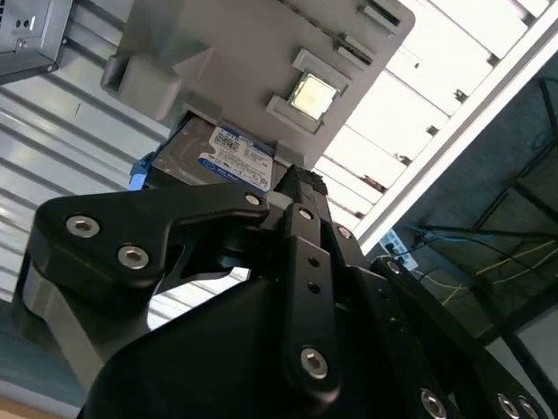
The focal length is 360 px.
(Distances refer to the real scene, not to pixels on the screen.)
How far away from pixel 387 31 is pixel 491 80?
0.115 meters

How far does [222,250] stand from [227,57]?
26.2 cm

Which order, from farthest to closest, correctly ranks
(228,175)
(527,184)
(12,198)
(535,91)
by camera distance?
(527,184) → (535,91) → (12,198) → (228,175)

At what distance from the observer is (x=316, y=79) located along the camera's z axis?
0.318m

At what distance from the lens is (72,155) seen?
38.1cm

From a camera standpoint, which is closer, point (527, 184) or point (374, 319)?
point (374, 319)

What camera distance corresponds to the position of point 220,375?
6.4 cm

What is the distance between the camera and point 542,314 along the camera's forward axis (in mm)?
1347

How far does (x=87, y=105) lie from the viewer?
0.354 metres

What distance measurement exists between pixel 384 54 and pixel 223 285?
331 mm

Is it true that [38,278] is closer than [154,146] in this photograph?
Yes

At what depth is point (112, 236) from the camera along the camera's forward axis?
7.6 cm

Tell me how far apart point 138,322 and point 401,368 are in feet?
0.185

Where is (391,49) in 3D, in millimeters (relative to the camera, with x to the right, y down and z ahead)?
(101, -144, 316)

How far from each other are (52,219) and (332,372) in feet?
0.210

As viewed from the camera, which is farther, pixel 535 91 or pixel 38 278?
pixel 535 91

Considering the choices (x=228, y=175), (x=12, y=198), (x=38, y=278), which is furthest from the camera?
(x=12, y=198)

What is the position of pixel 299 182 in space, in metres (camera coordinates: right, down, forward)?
(0.009, -0.012, 0.157)

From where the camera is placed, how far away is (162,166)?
221 millimetres

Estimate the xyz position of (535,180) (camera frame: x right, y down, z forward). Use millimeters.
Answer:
(917, -106, 1252)

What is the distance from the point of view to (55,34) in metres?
0.313

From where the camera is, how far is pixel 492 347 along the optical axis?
159.3cm

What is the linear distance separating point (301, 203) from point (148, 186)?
12.5 centimetres
